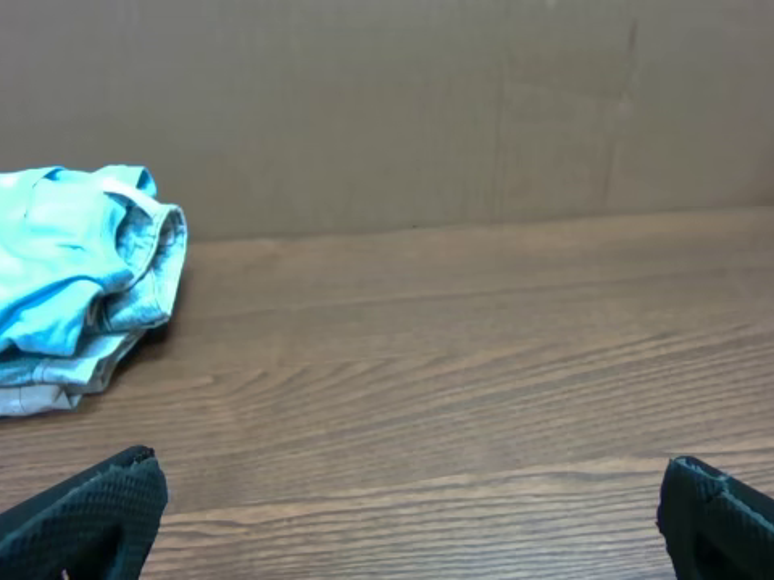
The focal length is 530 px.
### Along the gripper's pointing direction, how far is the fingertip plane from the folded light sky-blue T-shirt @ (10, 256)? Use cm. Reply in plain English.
In the pointing direction, the distance still to close between the jaws and the folded light sky-blue T-shirt is 25.9 centimetres.

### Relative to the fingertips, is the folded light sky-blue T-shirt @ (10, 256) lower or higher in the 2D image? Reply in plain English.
In the 2D image, the folded light sky-blue T-shirt @ (10, 256) appears higher than the fingertips.

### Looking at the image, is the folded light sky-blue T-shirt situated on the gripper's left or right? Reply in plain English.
In the photo, the folded light sky-blue T-shirt is found to the left of the gripper.

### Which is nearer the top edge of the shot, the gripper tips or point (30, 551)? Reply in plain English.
The gripper tips are nearer the top of the shot than point (30, 551).

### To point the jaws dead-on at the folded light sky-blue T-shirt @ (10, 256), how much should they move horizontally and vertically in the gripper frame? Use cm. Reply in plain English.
Aligning the claw with the folded light sky-blue T-shirt @ (10, 256) in the gripper's frame takes 27.8 centimetres left and 6.3 centimetres down.

